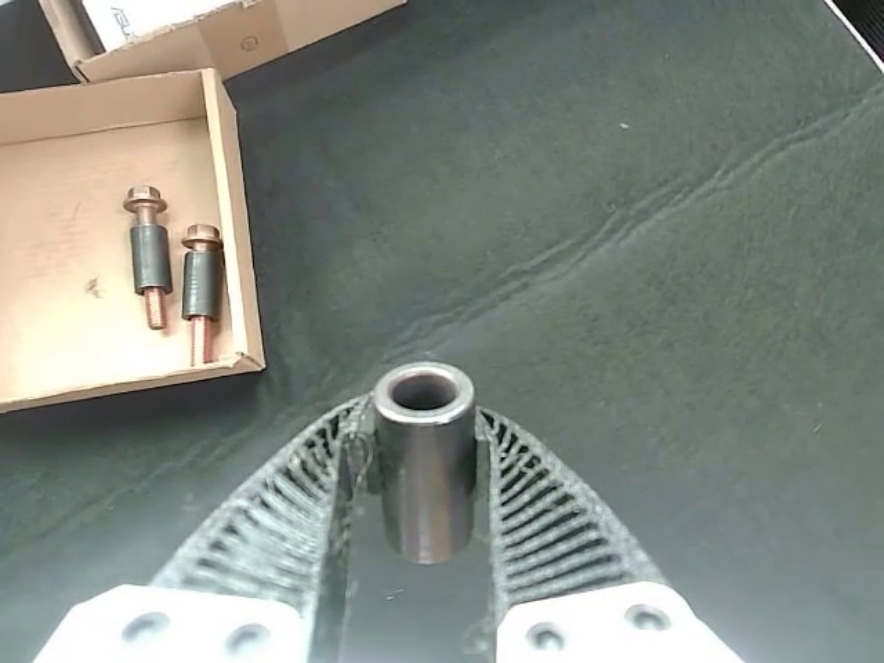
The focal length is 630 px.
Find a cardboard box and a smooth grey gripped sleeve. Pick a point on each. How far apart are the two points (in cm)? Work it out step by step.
Cardboard box: at (228, 178), depth: about 30.9 cm
Smooth grey gripped sleeve: at (424, 492), depth: about 12.0 cm
Difference in the image plane: about 14.3 cm
Depth difference = 30.9 - 12.0 = 18.9 cm
Total distance = sqrt(difference in the image plane^2 + depth difference^2) = sqrt(14.3^2 + 18.9^2) = 23.7 cm
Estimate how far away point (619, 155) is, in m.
0.360
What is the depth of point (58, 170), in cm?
34.3
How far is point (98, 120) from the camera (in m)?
0.340
